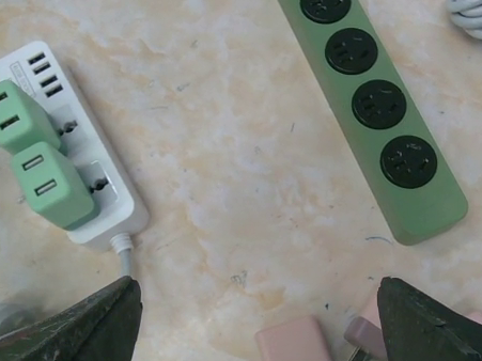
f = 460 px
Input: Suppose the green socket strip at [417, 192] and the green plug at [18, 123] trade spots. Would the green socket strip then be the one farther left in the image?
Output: Yes
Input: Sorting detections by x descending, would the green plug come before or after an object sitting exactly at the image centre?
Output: After
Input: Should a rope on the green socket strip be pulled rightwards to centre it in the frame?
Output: No
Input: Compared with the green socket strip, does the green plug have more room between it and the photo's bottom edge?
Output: Yes
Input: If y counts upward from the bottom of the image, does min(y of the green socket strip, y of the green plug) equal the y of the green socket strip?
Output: Yes
